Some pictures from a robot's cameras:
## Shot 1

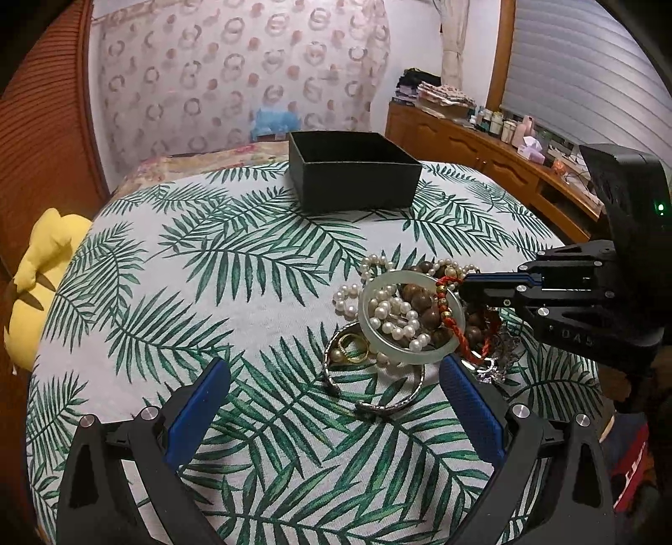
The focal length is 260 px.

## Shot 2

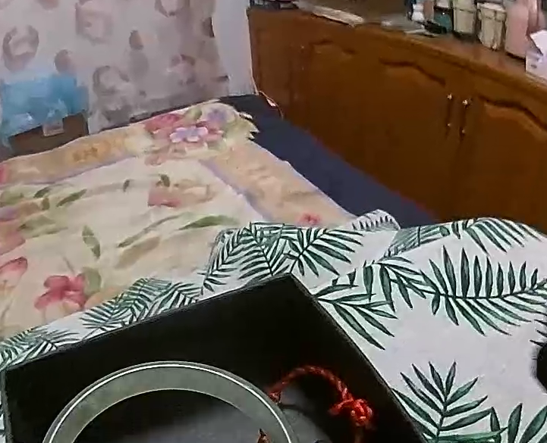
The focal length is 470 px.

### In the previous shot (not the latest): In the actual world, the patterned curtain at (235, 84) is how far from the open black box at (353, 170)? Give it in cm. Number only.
196.3

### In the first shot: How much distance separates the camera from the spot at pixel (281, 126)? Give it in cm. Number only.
169.4

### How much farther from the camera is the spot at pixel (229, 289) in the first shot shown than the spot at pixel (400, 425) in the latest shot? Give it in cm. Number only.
4.0

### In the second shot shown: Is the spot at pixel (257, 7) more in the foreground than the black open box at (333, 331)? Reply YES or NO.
NO

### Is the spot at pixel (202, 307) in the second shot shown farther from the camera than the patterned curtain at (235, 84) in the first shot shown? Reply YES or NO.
NO

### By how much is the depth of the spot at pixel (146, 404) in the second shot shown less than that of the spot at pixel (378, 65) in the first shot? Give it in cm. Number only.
134.0

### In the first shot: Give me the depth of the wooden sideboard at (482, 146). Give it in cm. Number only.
116.4

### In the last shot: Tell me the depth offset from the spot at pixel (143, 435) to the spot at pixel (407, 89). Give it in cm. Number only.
127.2

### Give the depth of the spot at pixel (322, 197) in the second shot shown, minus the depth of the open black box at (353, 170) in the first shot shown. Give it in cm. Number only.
73.8

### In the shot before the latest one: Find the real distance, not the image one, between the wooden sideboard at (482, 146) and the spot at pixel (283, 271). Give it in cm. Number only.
153.7

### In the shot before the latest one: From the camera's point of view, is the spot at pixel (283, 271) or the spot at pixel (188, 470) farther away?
spot at pixel (283, 271)

